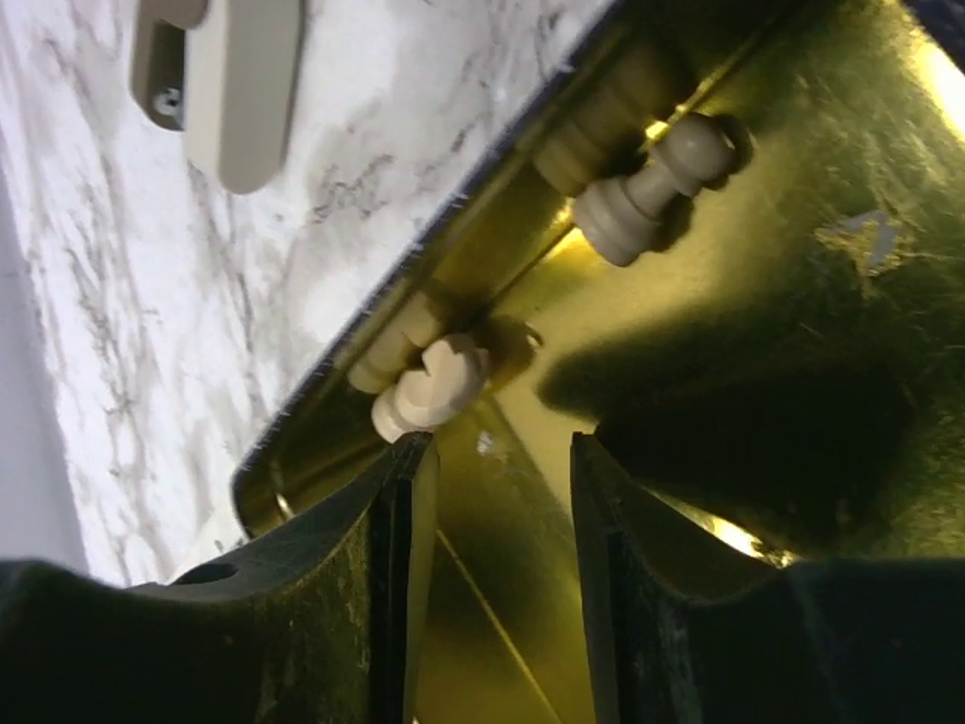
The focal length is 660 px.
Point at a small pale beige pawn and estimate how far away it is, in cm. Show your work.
Pixel: (621, 204)
Edge pixels: (590, 241), (722, 133)
Apparent size = √((722 − 590)² + (241 − 133)²) = 171 px
Actual size ≈ 2.8 cm
Depth = focal length × actual size ÷ apparent size = 660 × 2.8 ÷ 171 = 10.8 cm
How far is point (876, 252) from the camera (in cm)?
10.4
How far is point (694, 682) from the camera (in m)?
0.05
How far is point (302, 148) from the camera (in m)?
0.19
